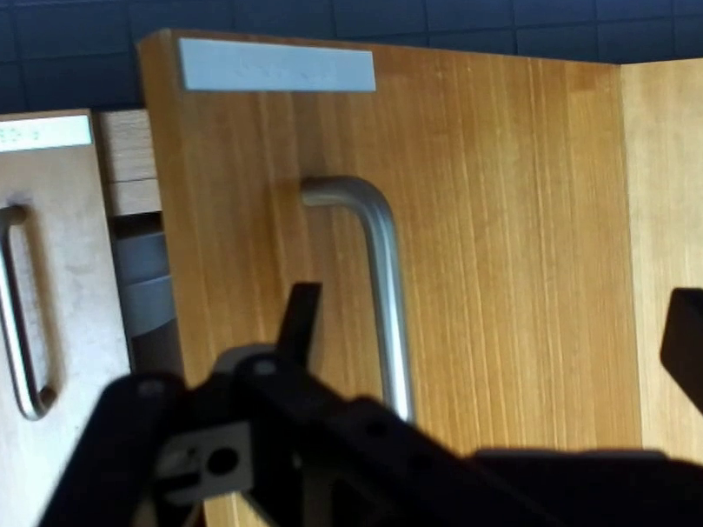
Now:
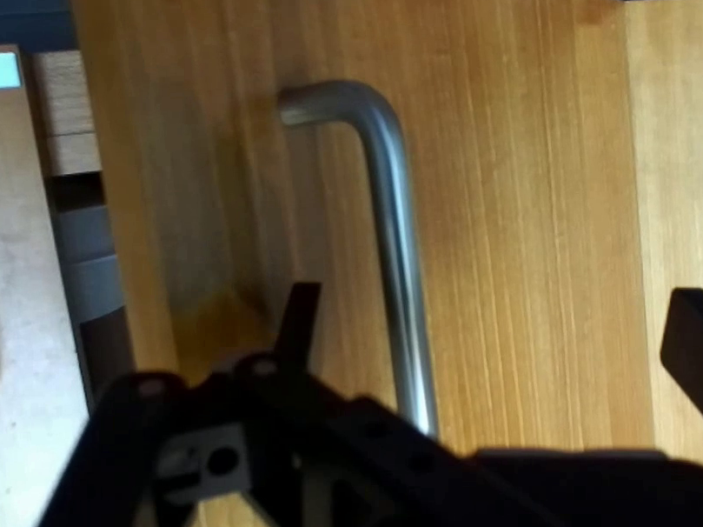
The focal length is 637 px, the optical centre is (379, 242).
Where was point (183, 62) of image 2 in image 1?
[227, 164]
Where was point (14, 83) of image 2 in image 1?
[86, 141]
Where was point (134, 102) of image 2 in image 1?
[191, 198]
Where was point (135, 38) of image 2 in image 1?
[193, 151]
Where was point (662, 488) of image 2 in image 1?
on the gripper
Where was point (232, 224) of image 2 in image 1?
[261, 285]
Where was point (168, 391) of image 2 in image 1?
on the gripper
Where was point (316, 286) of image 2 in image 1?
on the gripper
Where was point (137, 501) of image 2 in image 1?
on the gripper
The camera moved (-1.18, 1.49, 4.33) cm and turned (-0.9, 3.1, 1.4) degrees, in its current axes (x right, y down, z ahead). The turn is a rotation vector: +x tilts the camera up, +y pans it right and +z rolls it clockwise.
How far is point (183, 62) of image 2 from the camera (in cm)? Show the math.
Same point in image 1: (227, 164)
Lens distortion: small
Corrected for the turn = (227, 164) rotated by (0.9, -3.1, -1.4) degrees = (188, 157)
Parallax in y = 157 - 62 = 95 px
Pixels from centre = 157 - 242 = -85 px
Depth = (focal length * move down - pixels from centre * move ahead) / parallax = (637 * 1.49 - (-85) * 4.33) / 95 = (949.13 - (-368.05)) / 95 = 1317.18 / 95 = 13.9 cm
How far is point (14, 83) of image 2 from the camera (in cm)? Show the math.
Same point in image 1: (86, 141)
Lens distortion: small
Corrected for the turn = (86, 141) rotated by (0.9, -3.1, -1.4) degrees = (40, 136)
Parallax in y = 136 - 83 = 53 px
Pixels from centre = 136 - 242 = -106 px
Depth = (focal length * move down - pixels from centre * move ahead) / parallax = (637 * 1.49 - (-106) * 4.33) / 53 = (949.13 - (-458.98)) / 53 = 1408.11 / 53 = 26.6 cm
